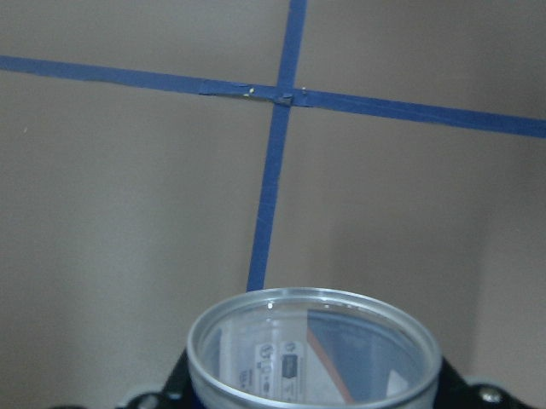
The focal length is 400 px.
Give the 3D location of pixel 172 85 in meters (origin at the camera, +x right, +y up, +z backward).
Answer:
(-0.062, 0.073, -0.242)

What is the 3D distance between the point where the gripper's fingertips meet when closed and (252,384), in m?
0.054

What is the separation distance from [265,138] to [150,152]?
0.072m

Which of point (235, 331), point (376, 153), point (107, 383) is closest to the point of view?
point (235, 331)

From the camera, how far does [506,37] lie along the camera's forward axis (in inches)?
8.76

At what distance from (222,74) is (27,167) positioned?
0.454 ft

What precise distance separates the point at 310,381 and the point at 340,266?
0.221 feet

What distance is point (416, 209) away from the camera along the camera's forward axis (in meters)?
0.231

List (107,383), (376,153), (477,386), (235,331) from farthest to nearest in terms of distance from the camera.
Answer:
(107,383)
(376,153)
(235,331)
(477,386)

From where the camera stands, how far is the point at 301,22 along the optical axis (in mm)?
233

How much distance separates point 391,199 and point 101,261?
0.183m

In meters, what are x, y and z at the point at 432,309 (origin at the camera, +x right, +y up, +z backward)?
(0.093, -0.061, -0.232)

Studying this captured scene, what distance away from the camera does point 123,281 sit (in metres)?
0.249

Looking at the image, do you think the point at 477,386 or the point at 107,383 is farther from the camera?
the point at 107,383

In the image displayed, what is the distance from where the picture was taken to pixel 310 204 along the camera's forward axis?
0.237 m

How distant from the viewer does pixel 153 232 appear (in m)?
0.246

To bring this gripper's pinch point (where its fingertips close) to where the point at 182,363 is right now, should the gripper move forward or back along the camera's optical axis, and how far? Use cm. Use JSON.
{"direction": "back", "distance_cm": 3.2}

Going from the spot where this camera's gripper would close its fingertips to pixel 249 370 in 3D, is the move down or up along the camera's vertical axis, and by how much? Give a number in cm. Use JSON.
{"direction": "down", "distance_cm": 2.7}

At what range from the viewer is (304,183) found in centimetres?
23.7

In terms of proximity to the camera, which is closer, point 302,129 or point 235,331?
point 235,331

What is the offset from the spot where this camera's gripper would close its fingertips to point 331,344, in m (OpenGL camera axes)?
(0.018, -0.016, -0.050)

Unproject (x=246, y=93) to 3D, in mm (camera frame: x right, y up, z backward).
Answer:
(-17, 68, -237)

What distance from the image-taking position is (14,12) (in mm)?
249

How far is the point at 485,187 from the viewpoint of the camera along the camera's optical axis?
0.227 metres

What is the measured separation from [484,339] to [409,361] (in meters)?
0.115

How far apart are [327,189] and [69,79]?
0.175m

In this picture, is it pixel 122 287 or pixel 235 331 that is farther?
pixel 122 287
